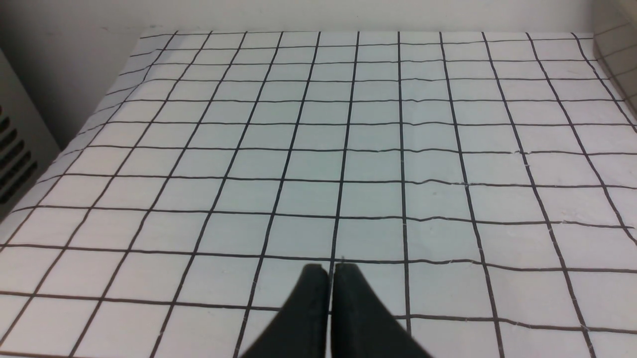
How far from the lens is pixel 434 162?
0.34 metres

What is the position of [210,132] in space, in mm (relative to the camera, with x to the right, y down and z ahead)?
(-95, -45, 387)

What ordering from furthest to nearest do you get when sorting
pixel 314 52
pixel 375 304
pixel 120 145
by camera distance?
pixel 314 52, pixel 120 145, pixel 375 304

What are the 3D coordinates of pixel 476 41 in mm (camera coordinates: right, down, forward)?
(167, -154, 484)

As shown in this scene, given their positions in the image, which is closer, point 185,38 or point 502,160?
point 502,160

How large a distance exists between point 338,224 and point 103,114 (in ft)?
0.87

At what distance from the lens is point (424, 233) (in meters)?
0.29

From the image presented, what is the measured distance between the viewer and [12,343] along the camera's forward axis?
24.5 centimetres

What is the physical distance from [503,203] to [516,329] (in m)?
0.10

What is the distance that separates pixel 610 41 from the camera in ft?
1.31

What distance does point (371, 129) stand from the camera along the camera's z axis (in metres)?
0.38

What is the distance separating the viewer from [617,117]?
36.4cm

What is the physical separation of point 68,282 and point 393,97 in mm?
294

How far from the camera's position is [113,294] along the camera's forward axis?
0.27 meters

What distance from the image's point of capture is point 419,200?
1.016 ft

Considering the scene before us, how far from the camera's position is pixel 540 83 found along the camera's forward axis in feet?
1.35

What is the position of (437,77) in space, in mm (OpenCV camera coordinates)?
(112, -103, 432)

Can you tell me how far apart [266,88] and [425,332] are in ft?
0.93

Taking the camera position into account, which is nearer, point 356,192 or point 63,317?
point 63,317

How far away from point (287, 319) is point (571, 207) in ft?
0.88

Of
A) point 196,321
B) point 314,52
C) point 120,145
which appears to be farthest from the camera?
point 314,52
